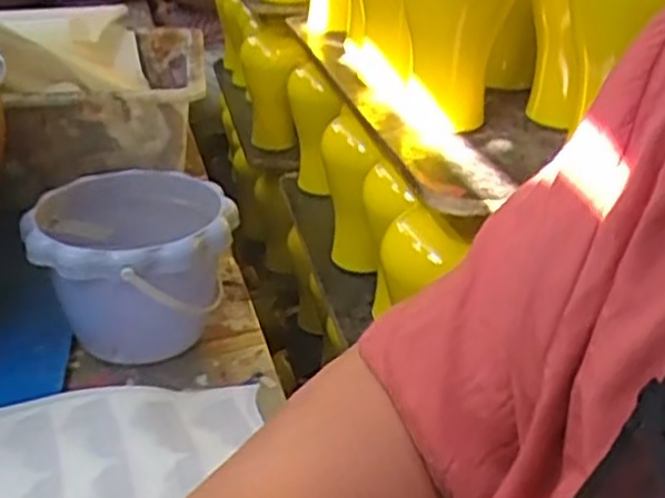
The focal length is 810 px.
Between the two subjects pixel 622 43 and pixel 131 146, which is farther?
pixel 131 146

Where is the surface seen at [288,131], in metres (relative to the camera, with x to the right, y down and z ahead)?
(-0.078, -0.208, 1.434)

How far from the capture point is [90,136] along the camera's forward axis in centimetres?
85.2

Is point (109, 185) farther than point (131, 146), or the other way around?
point (131, 146)

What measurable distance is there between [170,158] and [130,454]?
473 mm

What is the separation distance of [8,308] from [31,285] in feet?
0.100

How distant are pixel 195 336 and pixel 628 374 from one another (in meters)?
0.460

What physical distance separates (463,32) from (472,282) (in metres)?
0.386

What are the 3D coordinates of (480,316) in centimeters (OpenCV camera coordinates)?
(5.7, 2.6, 31.0)

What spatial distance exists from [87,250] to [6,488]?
16.3 centimetres

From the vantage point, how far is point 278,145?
143.9cm

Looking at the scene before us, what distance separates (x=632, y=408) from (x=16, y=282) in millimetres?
601

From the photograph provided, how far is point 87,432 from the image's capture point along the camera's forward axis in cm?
54.9

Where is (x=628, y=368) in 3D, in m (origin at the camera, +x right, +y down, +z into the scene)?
(0.090, 0.036, 0.246)

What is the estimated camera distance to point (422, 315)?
344mm

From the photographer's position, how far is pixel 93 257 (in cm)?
55.6

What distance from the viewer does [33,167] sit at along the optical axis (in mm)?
868

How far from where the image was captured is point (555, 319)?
27.4 cm

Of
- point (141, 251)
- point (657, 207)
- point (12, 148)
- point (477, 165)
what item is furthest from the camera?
point (12, 148)

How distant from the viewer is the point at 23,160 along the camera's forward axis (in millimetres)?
858

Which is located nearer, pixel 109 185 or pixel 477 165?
pixel 477 165

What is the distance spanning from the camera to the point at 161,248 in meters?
0.570

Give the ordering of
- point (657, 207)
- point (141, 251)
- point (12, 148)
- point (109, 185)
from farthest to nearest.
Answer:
point (12, 148) > point (109, 185) > point (141, 251) > point (657, 207)
